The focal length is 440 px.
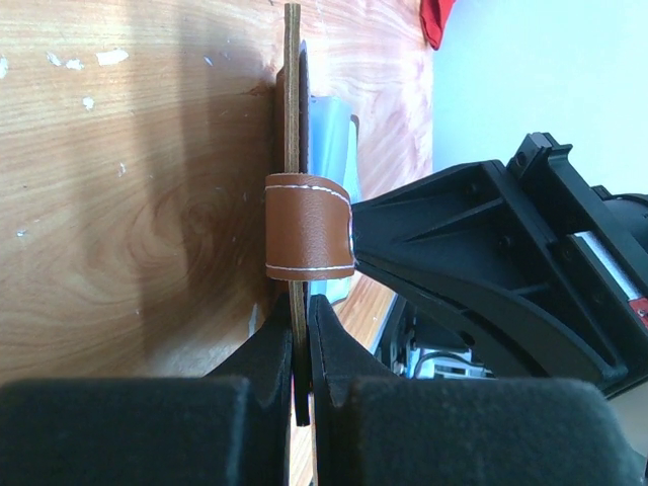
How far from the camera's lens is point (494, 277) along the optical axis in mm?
170

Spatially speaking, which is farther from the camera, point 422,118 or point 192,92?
point 422,118

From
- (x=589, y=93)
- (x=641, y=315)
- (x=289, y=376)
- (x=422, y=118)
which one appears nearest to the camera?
(x=289, y=376)

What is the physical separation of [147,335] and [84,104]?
5.7cm

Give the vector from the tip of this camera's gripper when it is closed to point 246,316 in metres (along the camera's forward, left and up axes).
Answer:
(0.010, 0.022, -0.007)

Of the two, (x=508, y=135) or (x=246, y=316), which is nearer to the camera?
(x=246, y=316)

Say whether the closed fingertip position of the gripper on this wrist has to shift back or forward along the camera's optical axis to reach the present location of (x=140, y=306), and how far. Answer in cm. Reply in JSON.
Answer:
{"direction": "back", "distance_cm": 4.0}

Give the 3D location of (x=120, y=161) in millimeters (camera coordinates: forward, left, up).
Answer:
(100, 47, 19)

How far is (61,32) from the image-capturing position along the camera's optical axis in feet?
0.275

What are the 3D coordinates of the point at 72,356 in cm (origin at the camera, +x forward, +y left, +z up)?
(9.0, 5.4, -2.4)

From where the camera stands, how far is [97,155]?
3.69 inches

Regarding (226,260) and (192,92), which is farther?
(226,260)

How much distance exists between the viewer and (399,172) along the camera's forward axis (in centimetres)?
41.6

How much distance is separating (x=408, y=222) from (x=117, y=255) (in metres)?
0.121

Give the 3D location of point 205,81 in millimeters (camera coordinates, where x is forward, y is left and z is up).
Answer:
(129, 35, 48)

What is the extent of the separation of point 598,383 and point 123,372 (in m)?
0.139

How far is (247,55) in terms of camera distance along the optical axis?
151 millimetres

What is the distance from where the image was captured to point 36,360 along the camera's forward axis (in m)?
0.083

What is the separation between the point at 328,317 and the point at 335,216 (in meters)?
0.029

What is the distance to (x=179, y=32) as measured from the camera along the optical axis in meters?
0.117

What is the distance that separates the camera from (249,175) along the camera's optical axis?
156mm

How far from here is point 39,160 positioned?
0.081 meters

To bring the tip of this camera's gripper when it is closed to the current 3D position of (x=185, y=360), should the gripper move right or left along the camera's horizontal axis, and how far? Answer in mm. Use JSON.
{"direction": "left", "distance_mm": 35}

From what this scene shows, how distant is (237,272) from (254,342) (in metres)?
0.057

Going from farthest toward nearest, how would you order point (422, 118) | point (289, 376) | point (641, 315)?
point (422, 118) > point (641, 315) > point (289, 376)

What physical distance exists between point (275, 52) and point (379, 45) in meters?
0.179

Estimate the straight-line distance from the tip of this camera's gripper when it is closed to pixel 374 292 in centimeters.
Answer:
20.4
